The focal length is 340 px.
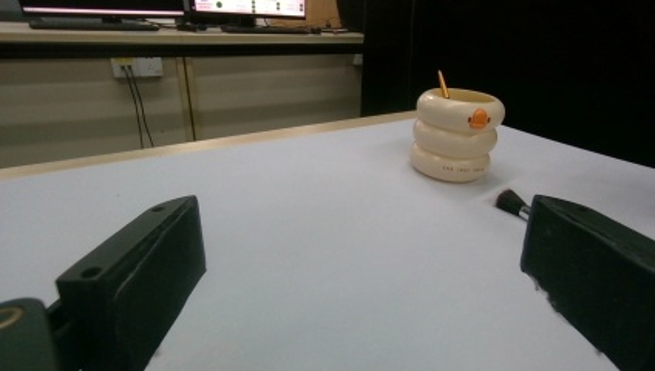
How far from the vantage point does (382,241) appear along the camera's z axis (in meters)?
0.30

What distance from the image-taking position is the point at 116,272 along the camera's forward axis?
2.38 inches

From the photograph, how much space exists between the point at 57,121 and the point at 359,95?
1.45 meters

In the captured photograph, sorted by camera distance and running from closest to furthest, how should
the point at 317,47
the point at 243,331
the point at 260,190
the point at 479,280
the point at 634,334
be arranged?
the point at 634,334 < the point at 243,331 < the point at 479,280 < the point at 260,190 < the point at 317,47

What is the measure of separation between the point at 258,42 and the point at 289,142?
2.758 feet

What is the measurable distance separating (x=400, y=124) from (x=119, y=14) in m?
1.53

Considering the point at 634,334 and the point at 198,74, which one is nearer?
the point at 634,334

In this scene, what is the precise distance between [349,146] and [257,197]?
0.20 m

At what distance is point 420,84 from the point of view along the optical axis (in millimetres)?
1562

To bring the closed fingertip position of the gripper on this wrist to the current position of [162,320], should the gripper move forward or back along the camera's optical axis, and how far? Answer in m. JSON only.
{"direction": "back", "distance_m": 0.041}

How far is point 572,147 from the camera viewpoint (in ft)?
1.81

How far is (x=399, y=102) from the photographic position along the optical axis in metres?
1.59

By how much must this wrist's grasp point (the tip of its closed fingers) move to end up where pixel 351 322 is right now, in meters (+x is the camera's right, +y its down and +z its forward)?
(0.006, 0.082, 0.107)

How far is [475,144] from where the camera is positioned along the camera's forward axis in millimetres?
384

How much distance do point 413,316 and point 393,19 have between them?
143.8 centimetres

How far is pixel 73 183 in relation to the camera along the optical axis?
36.4 cm

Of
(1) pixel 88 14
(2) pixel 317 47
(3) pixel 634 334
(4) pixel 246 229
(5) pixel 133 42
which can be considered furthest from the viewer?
(1) pixel 88 14

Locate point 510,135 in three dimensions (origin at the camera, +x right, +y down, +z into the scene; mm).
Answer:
(330, -91, 602)

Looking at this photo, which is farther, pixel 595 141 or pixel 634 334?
pixel 595 141

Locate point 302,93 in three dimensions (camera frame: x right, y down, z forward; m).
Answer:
(-0.136, -0.490, 1.779)

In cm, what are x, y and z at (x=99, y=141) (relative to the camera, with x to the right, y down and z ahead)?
(-90.3, -17.6, 131.8)

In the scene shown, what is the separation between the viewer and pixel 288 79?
1.70 m

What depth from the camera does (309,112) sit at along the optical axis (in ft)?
6.07

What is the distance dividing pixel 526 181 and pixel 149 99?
4.609 feet

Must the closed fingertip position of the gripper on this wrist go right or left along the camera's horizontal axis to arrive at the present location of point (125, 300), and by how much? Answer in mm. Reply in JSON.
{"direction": "left", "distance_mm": 47}

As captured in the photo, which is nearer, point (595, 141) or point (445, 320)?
point (445, 320)

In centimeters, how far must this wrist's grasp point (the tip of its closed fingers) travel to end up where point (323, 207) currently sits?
23.6
